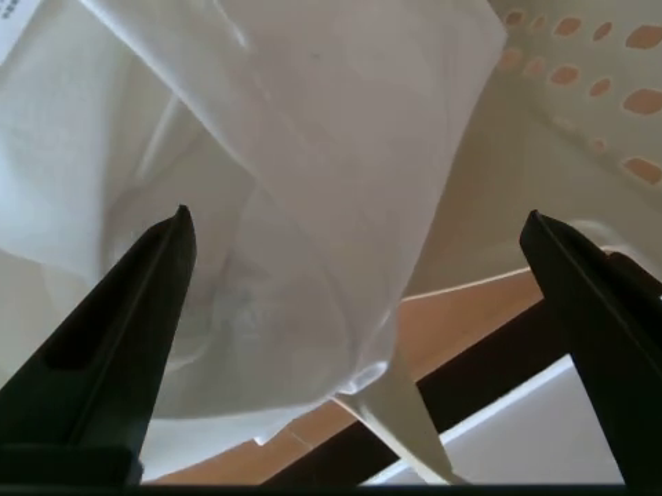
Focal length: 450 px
### How far from the camera would you say the point at (476, 361) is?
a) 31.7 cm
b) 119.5 cm
c) 61.6 cm
c

### So how far away from us is the point at (608, 128) in this picture?
a) 15.0 cm
b) 53.2 cm
c) 28.3 cm
d) 8.0 cm
c

### Estimate the distance between the camera and the point at (530, 386).
a) 54.8 cm
b) 25.5 cm
a

### Camera distance of the point at (618, 194)?
a) 25.2 cm
b) 43.6 cm
a

### How much distance separates the camera from the point at (510, 75)?
a) 34.9 cm
b) 58.8 cm
a

